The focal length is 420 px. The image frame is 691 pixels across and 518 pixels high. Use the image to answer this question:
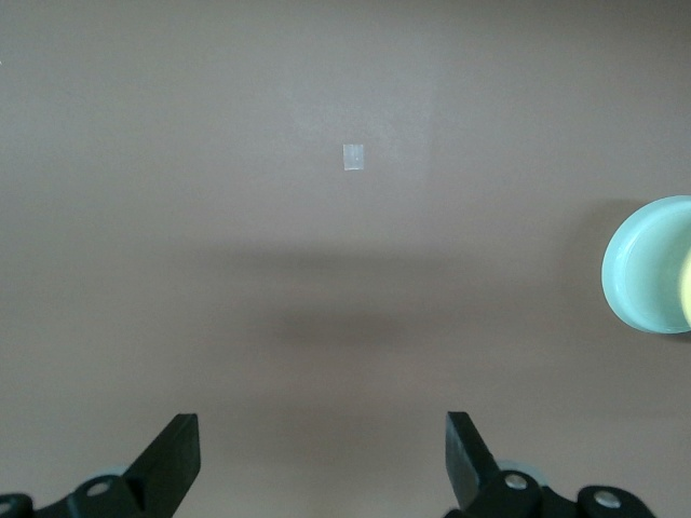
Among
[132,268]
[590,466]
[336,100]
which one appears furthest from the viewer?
[590,466]

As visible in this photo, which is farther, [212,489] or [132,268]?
[212,489]

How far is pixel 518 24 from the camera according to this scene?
1.564 ft

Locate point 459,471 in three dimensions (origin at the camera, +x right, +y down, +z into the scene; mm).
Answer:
(35, 66, 132)

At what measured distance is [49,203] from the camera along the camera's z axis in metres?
0.515

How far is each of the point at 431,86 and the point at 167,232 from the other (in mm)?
366

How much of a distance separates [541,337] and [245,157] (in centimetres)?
44.2

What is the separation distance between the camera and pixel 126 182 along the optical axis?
511 mm

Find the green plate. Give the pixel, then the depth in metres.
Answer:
(648, 263), 0.506 metres

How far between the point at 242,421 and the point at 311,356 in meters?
0.135

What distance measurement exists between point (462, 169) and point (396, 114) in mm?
103

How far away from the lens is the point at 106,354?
55.2cm

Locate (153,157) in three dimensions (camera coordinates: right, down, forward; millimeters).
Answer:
(-237, -129, 505)

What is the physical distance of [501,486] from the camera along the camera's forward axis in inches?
4.04

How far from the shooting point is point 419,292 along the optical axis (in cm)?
53.6

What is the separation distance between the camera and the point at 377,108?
49.4cm

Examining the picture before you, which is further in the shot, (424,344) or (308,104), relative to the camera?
(424,344)

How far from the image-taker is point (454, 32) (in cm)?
47.8
